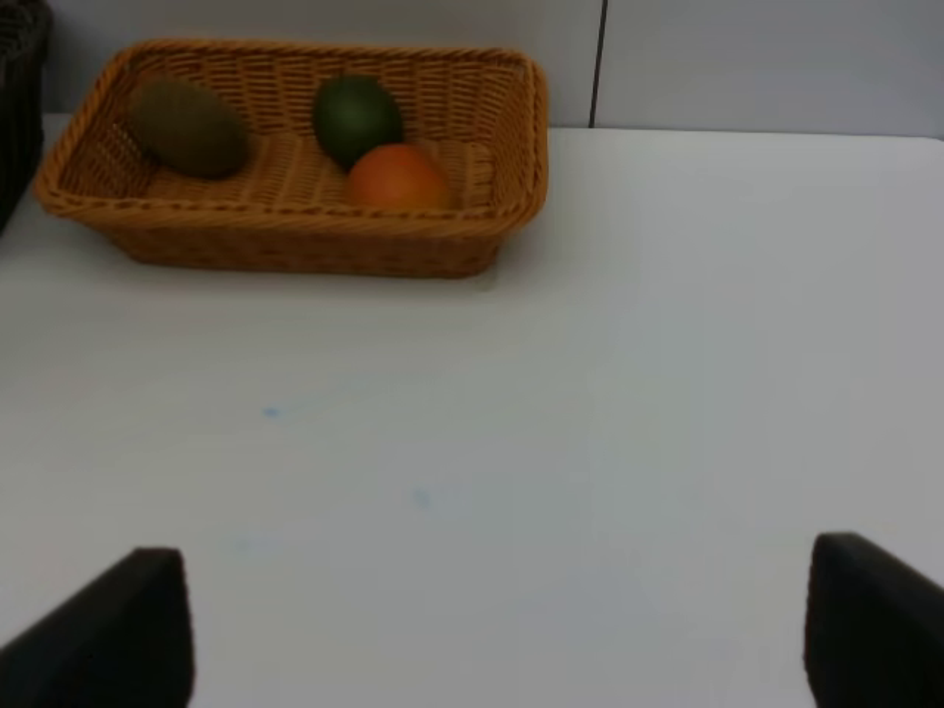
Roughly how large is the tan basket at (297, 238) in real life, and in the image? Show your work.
Actual size ≈ 29.7 cm
Edge pixels: (50, 150), (547, 166)
Size in pixels = √((547 - 50)² + (166 - 150)²) = 497 px
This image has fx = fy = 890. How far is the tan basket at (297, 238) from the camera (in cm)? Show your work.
Depth = focal length × actual size / size in pixels = 890 × 29.7 / 497 = 53.2 cm
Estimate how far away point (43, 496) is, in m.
0.449
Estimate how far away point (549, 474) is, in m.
0.455
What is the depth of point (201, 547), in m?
0.427
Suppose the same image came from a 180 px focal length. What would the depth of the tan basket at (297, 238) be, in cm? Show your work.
Depth = focal length × actual size / size in pixels = 180 × 29.7 / 497 = 10.8 cm
